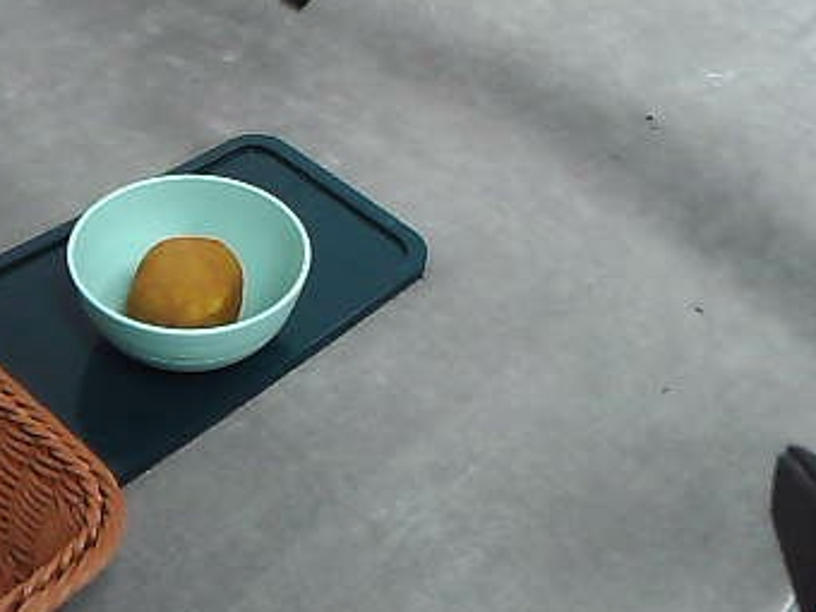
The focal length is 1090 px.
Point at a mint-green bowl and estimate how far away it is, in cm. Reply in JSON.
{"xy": [152, 210], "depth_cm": 59.9}
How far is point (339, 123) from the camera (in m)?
0.75
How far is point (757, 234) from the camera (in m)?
0.71
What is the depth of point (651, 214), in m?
0.71
